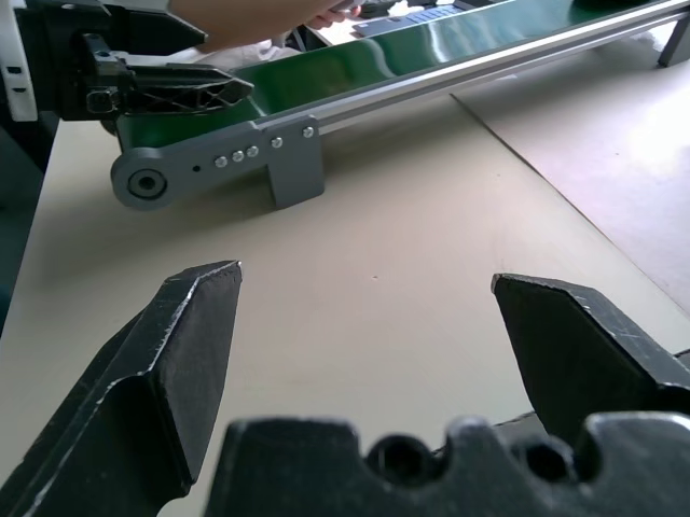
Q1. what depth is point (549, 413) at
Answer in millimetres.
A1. Around 81 millimetres

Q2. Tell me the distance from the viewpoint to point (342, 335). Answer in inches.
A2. Around 9.7 inches

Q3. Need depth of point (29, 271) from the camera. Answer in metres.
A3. Around 0.287 metres

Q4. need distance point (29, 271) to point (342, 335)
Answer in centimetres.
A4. Around 21.8 centimetres

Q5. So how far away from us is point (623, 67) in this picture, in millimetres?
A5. Around 458 millimetres

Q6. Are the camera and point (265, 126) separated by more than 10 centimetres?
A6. Yes

